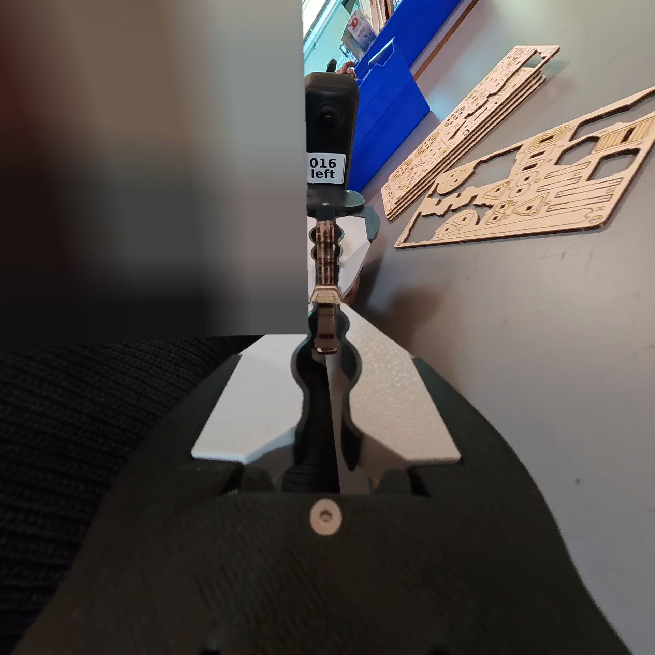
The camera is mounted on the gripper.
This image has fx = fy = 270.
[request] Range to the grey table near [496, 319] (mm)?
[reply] 150 millimeters
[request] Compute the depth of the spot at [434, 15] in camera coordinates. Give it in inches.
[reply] 26 inches
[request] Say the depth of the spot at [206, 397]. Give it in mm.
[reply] 79 millimeters
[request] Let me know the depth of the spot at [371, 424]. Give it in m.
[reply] 0.07 meters
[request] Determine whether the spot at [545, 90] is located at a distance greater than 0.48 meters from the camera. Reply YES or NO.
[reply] NO
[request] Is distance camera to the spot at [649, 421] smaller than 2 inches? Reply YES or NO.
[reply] NO
